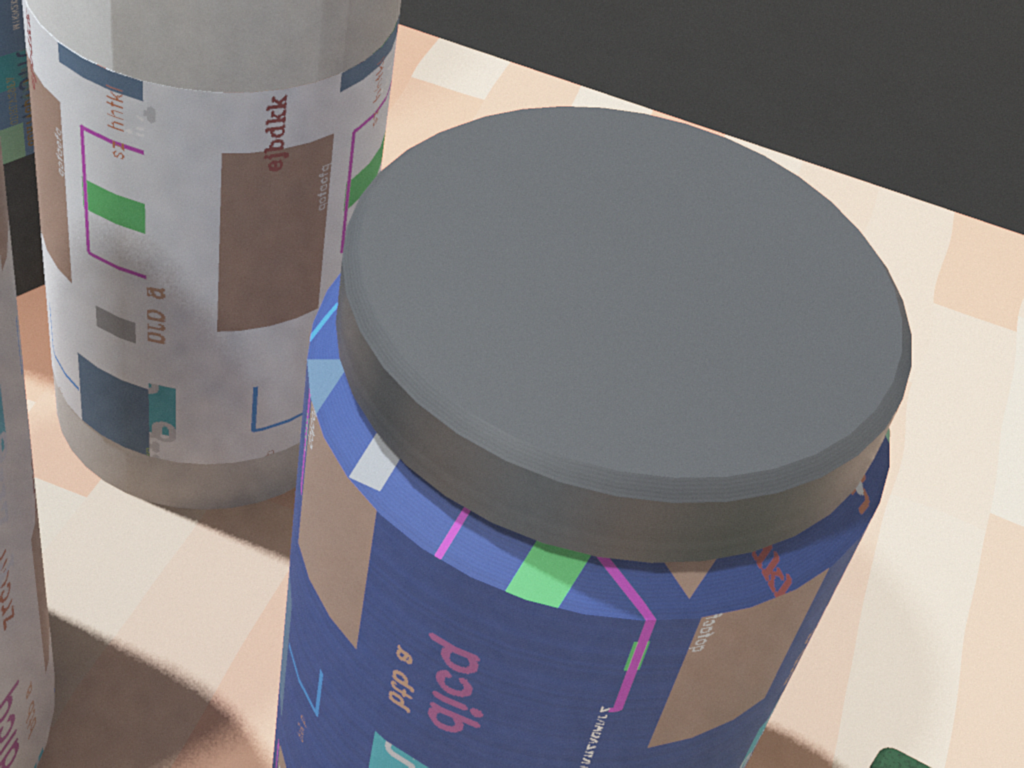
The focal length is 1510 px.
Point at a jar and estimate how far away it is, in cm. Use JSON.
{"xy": [579, 449], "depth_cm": 17.0}
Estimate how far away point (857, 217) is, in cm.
43.8
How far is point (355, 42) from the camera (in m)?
0.258
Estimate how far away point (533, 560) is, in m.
0.180
